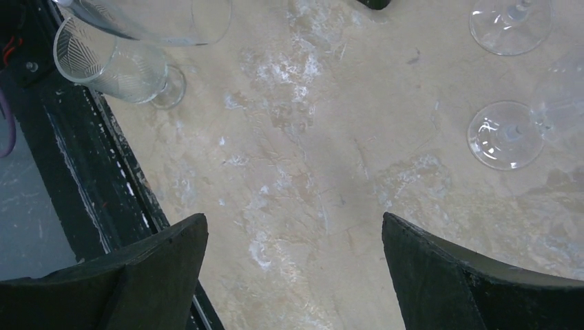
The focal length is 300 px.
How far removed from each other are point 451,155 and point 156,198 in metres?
0.337

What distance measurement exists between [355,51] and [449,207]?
0.628 ft

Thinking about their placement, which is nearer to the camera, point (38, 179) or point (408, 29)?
point (408, 29)

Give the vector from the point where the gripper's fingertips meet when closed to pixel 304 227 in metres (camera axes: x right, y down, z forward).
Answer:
(0.010, 0.038, 0.176)

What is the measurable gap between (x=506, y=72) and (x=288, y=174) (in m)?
0.243

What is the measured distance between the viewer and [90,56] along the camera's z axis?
0.293 m

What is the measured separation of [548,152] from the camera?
0.281 m

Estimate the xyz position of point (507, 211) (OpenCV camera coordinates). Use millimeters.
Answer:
(202, 41, 285)

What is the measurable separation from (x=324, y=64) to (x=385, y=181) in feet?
0.475

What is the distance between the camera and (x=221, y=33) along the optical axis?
35.4 cm

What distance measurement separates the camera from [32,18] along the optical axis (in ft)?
1.363

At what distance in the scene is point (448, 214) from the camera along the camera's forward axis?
0.296m

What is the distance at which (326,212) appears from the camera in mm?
320

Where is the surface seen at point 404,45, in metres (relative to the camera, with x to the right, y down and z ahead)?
(0.113, -0.131, 0.314)

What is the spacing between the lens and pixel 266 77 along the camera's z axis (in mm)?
343

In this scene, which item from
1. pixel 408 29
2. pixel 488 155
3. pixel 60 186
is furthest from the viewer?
pixel 60 186

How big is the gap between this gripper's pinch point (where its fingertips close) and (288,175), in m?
0.184

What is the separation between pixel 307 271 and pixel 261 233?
2.55 inches

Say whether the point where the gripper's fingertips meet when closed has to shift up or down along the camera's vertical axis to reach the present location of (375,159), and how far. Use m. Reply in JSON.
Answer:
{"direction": "up", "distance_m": 0.036}

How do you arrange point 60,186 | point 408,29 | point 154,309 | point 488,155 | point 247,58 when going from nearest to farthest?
point 154,309 < point 488,155 < point 408,29 < point 247,58 < point 60,186

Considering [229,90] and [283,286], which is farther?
[229,90]

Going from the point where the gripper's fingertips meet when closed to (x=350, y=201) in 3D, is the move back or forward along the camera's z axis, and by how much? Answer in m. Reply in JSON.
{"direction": "forward", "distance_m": 0.168}

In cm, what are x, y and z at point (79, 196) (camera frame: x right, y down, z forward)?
(-28.4, 3.6, 38.5)

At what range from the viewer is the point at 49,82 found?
408 mm

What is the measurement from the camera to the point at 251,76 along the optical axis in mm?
347

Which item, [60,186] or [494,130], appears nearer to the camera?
[494,130]

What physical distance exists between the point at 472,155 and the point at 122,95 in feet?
1.159
